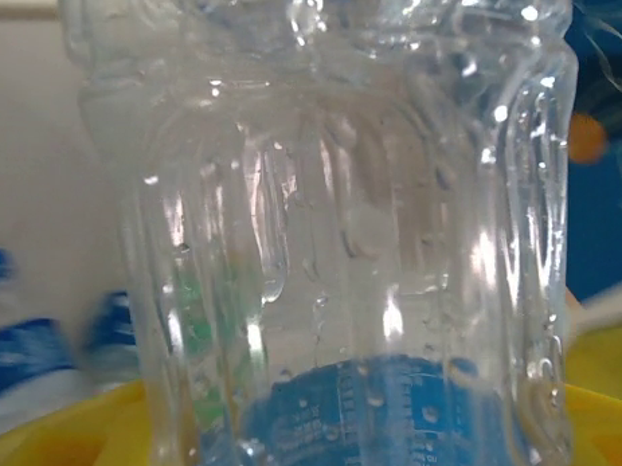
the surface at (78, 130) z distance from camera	21.3 in
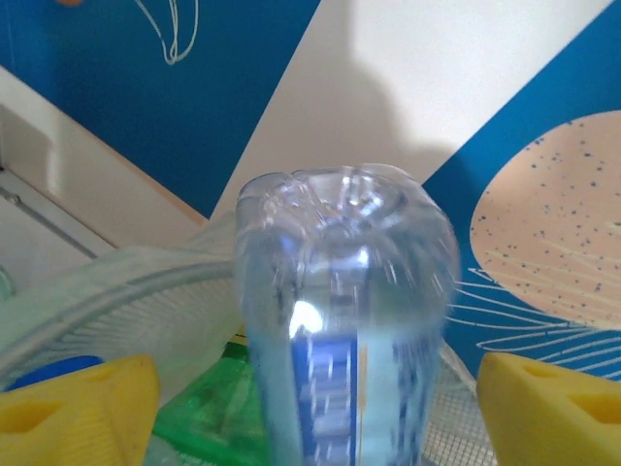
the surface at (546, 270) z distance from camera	10.6 in
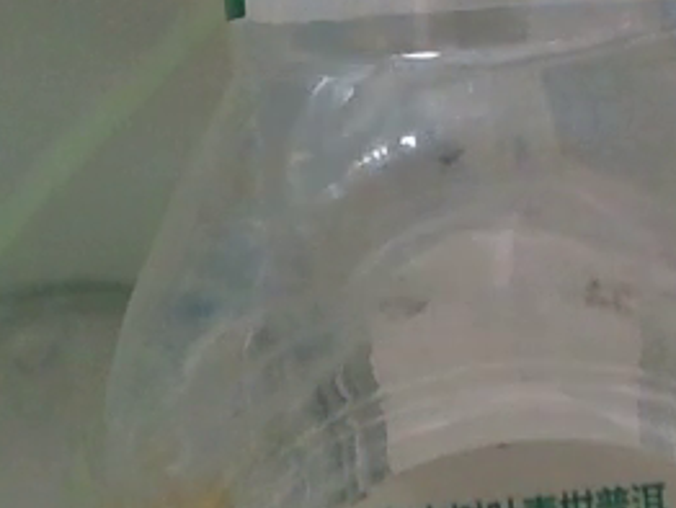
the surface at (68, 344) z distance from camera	14.5 in
